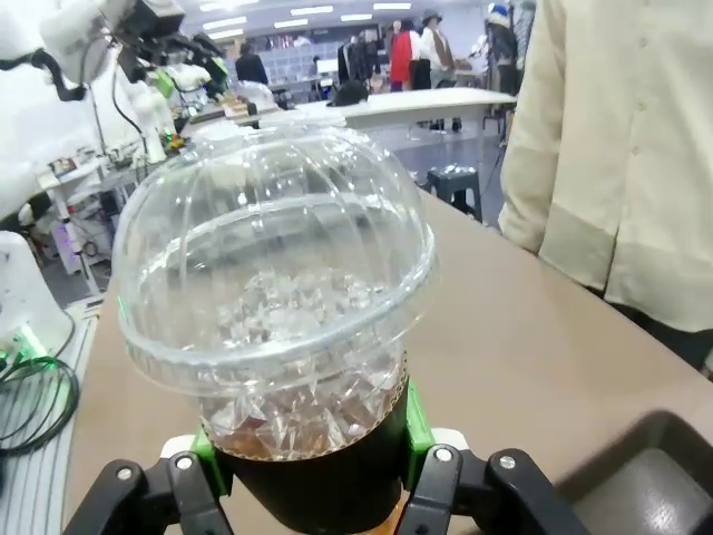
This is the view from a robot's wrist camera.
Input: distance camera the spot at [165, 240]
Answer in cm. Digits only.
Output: 8.5
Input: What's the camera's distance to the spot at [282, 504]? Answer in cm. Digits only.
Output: 10.9
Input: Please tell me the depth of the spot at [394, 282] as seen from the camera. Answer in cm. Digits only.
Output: 9.0
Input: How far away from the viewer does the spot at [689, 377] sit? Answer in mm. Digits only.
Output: 291
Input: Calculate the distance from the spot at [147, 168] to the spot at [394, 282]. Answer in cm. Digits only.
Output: 237.6
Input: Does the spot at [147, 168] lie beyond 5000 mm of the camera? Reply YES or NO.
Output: NO
